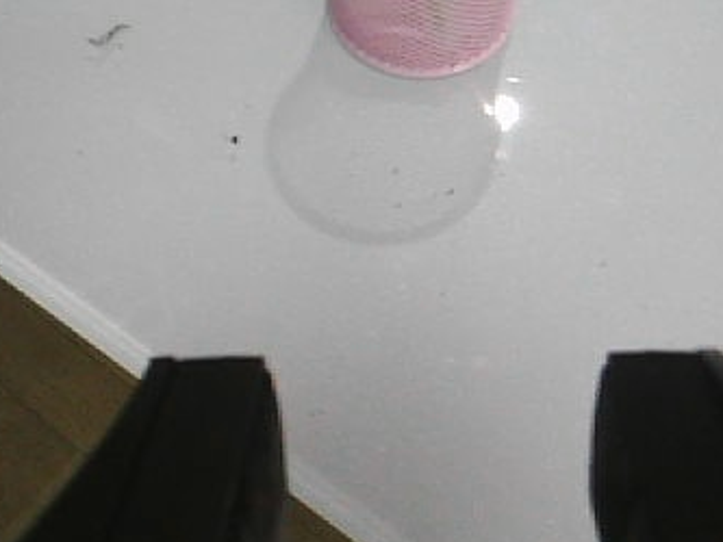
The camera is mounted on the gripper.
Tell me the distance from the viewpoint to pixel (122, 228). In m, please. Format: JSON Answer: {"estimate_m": 0.409}
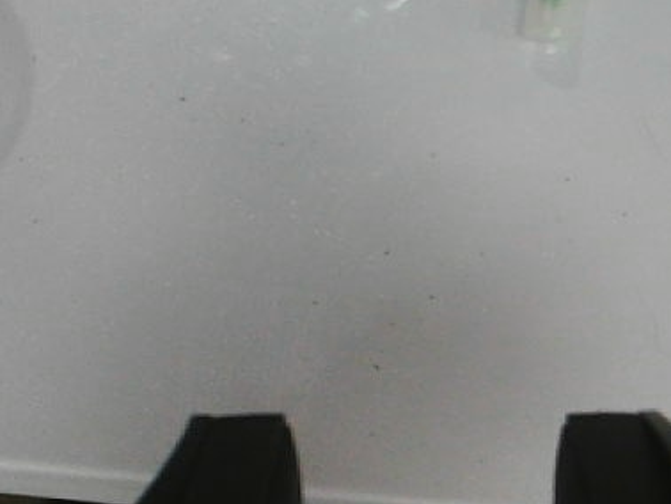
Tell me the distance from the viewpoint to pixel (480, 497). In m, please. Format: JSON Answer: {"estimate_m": 0.276}
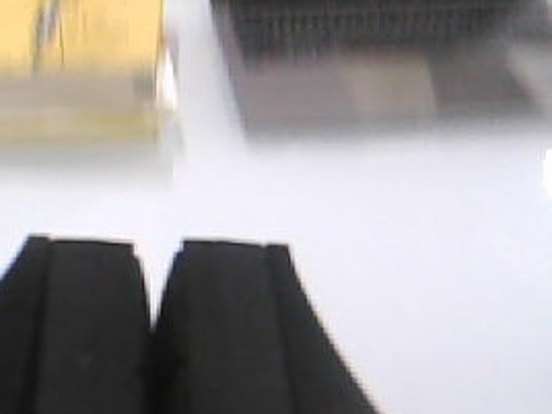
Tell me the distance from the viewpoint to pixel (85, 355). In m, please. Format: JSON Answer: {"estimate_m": 0.095}
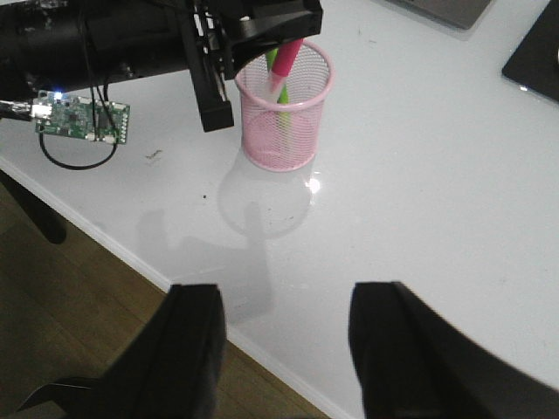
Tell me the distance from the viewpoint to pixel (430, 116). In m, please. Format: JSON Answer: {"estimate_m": 0.490}
